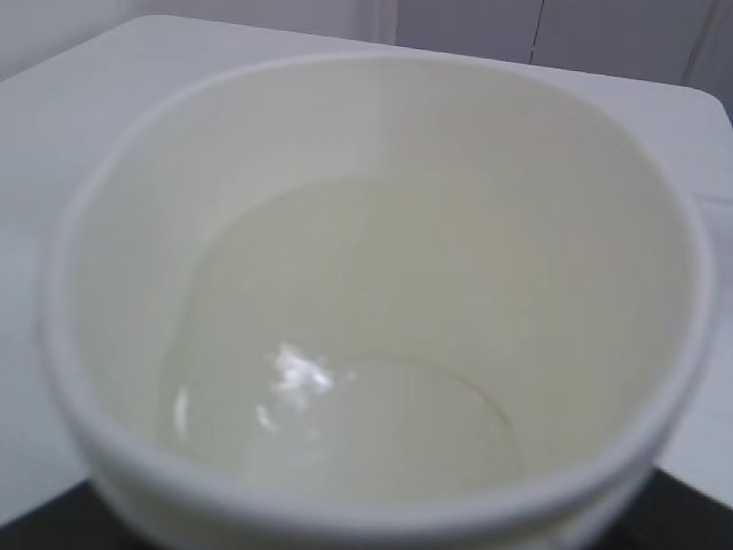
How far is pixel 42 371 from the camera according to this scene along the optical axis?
9.31 inches

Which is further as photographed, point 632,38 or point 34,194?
point 632,38

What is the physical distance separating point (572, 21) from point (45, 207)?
140.1cm

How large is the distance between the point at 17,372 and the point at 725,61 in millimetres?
1651

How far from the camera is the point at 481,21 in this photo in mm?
1422

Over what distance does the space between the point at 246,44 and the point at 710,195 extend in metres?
0.410

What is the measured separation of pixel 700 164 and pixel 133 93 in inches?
16.38

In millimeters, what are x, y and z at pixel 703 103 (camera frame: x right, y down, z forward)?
(273, -124, 461)

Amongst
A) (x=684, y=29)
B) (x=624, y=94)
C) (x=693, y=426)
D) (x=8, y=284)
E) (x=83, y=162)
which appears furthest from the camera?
(x=684, y=29)

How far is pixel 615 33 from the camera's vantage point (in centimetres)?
140.7

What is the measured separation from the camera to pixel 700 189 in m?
0.356

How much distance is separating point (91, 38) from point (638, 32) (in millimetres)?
1309

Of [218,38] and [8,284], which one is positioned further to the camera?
[218,38]

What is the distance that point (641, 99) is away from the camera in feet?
1.519

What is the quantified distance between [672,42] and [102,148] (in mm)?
1457

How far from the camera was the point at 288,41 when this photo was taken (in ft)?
1.794

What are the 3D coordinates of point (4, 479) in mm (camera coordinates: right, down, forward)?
(-128, 79, 200)

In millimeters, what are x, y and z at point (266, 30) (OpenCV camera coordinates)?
(-101, -228, 571)

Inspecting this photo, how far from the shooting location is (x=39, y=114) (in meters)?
0.414

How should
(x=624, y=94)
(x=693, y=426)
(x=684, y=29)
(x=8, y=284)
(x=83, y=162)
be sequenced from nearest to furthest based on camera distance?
(x=693, y=426) < (x=8, y=284) < (x=83, y=162) < (x=624, y=94) < (x=684, y=29)

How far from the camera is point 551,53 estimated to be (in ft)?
4.808

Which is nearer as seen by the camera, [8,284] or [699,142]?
[8,284]

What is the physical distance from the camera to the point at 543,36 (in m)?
1.445
